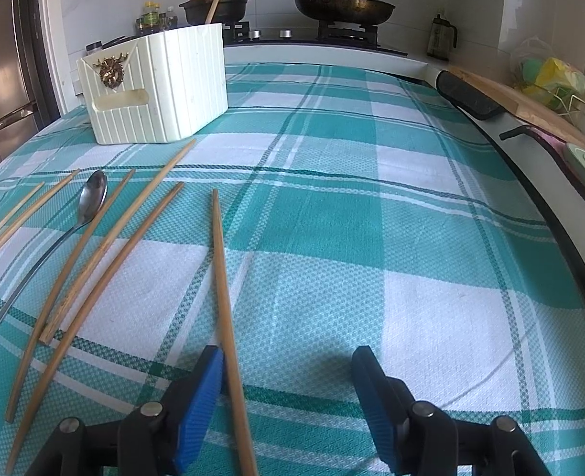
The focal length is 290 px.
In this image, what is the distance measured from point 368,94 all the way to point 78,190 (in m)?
0.448

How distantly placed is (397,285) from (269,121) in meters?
0.255

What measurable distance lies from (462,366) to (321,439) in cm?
7.6

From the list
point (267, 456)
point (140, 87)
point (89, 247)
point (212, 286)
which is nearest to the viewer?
point (267, 456)

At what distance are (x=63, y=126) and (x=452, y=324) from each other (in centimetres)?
69.3

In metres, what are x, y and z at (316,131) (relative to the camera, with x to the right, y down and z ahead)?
(0.026, -0.116, 0.305)

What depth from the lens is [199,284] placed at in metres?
0.151

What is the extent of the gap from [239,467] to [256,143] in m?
0.267

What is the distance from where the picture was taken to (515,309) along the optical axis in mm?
136

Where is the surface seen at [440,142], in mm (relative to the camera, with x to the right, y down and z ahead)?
(177, -119, 309)

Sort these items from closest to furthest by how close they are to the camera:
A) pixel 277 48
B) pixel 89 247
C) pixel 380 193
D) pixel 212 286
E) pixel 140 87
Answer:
1. pixel 212 286
2. pixel 89 247
3. pixel 380 193
4. pixel 140 87
5. pixel 277 48

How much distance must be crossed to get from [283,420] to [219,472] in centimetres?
3.4

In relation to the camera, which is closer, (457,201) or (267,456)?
(267,456)

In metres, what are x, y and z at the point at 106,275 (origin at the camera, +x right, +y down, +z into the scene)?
(-0.112, 0.020, 0.151)

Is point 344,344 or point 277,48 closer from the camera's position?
point 344,344

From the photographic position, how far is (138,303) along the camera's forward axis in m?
0.140

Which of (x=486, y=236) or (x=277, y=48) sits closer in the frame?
(x=486, y=236)

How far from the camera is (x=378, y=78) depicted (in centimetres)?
56.7

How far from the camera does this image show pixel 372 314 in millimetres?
138

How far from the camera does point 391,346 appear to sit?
124 mm

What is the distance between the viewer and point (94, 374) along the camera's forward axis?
0.107m

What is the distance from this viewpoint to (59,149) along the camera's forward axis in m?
0.337

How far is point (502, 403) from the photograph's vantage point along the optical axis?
3.79 inches
